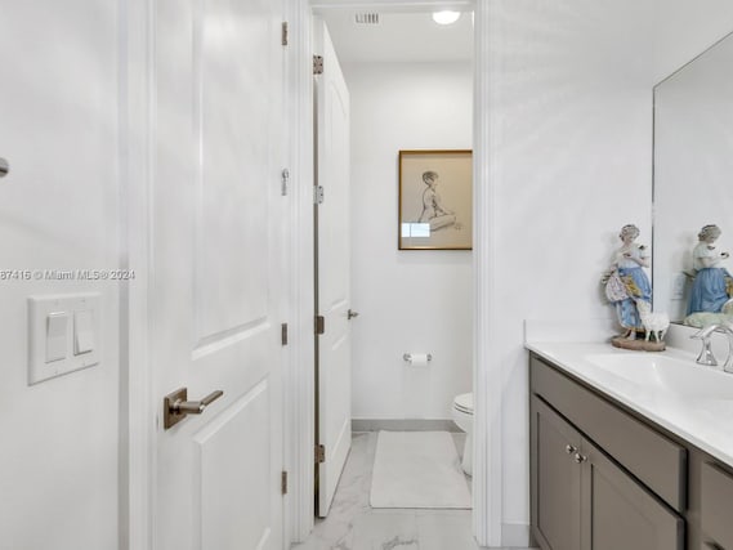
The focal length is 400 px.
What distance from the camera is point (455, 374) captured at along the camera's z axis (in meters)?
2.84

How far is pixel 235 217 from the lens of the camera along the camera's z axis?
1.15 metres

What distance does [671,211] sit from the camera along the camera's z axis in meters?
1.57

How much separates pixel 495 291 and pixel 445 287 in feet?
3.82

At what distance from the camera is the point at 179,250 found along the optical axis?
0.87 m

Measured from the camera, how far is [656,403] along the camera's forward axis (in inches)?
34.7

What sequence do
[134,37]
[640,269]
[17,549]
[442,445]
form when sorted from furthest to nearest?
[442,445] → [640,269] → [134,37] → [17,549]

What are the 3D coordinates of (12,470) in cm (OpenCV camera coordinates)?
(-44, 24, 52)

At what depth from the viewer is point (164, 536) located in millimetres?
822

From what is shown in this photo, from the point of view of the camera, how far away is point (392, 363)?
2879 millimetres

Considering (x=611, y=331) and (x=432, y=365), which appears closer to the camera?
(x=611, y=331)

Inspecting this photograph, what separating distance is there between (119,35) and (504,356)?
1590mm

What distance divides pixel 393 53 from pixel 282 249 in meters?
1.89

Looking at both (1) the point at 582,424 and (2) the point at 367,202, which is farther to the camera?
(2) the point at 367,202

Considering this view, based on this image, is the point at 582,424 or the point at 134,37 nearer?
the point at 134,37

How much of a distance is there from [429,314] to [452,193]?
0.88 m

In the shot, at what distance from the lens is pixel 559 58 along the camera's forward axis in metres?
1.68

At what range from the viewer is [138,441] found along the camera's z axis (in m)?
0.74

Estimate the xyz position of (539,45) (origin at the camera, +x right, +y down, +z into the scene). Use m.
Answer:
(0.74, -0.98, 1.68)

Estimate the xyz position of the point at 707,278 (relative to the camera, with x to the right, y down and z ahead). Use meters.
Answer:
(1.23, 0.01, 1.40)

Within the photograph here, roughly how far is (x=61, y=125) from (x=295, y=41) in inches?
53.0

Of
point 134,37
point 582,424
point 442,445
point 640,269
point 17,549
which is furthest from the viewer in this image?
point 442,445

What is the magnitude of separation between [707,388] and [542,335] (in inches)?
22.9
